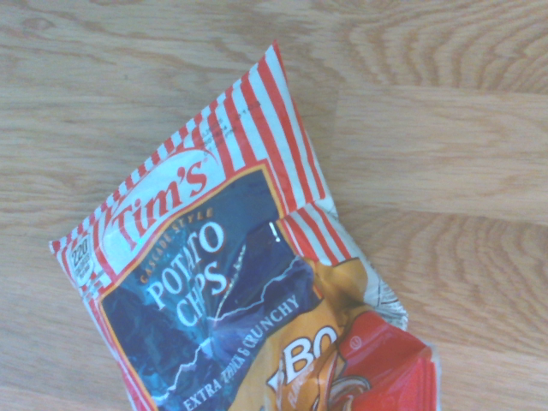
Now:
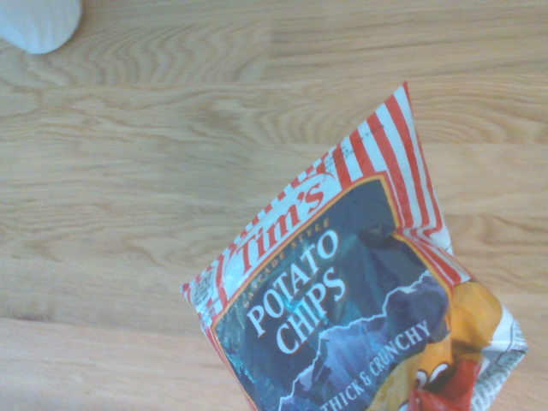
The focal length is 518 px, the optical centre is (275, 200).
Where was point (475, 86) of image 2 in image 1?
out of view
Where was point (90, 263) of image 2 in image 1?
[43, 269]
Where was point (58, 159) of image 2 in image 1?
out of view
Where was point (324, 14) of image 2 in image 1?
out of view
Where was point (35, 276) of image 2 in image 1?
out of view
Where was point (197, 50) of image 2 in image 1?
out of view
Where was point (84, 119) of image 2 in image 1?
[26, 17]
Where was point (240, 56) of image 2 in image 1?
out of view
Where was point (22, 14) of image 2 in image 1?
out of view
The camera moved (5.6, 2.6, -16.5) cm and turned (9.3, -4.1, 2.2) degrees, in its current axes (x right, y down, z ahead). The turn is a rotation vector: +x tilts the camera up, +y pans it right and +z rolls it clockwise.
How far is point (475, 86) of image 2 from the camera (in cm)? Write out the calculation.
Match in image 1: out of view, so can't triangulate
Estimated depth: about 35.5 cm
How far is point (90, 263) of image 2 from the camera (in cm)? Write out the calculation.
Match in image 1: (43, 269)
Lens distortion: small
Without the rotation = (43, 269) rotated by (-9.3, 4.1, -2.2) degrees = (83, 362)
Disparity in y = 362 - 263 = 99 px
Pixels from centre = 362 - 200 = 162 px
Depth = (focal length * move down - pixels from centre * move ahead) / disparity = (518 * 2.6 - 162 * (-16.5)) / 99 = (1346.8 - (-2673)) / 99 = 4019.8 / 99 = 40.6 cm
